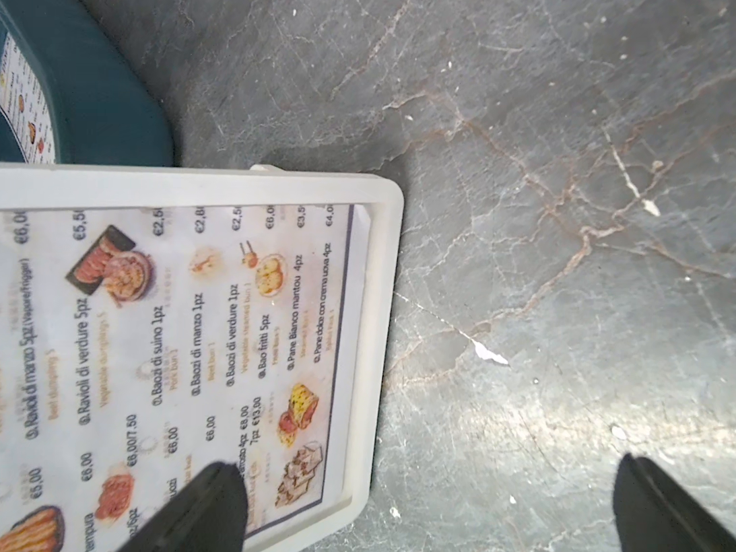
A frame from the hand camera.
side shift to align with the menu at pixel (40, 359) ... 113 millimeters to the left
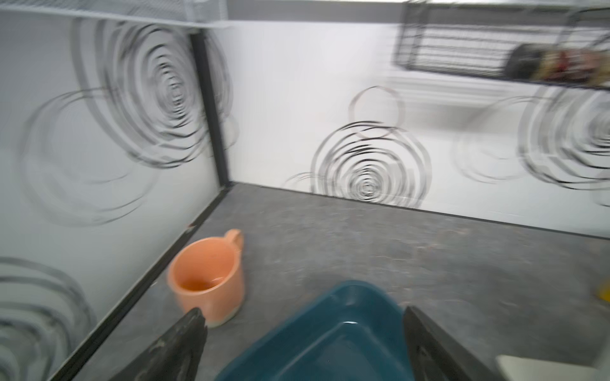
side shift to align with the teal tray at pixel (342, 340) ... 55 millimeters to the right
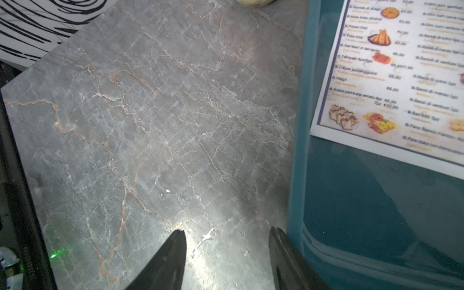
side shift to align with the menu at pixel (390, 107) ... 156 millimeters to the right
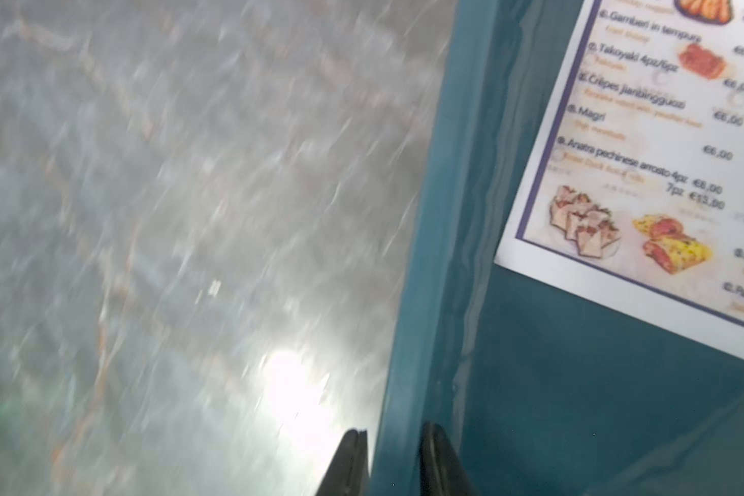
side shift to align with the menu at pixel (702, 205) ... 109 millimeters to the right
